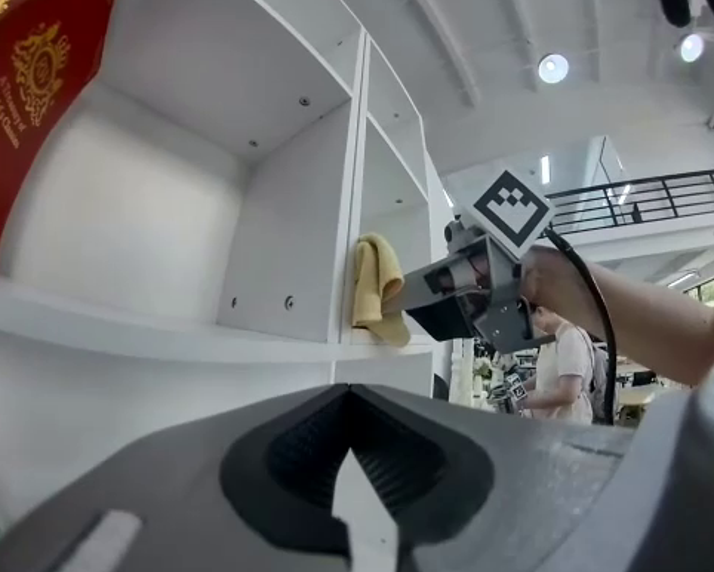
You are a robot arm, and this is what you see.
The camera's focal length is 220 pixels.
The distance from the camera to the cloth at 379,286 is 7.2 in.
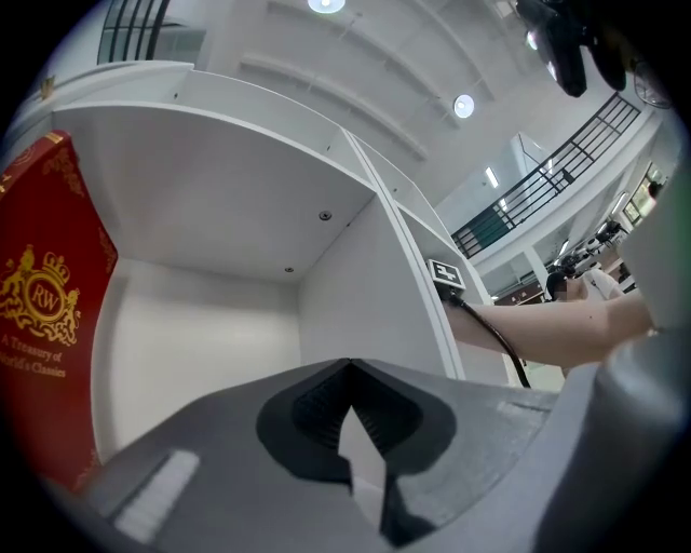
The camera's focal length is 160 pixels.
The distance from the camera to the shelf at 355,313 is 6.6 in.
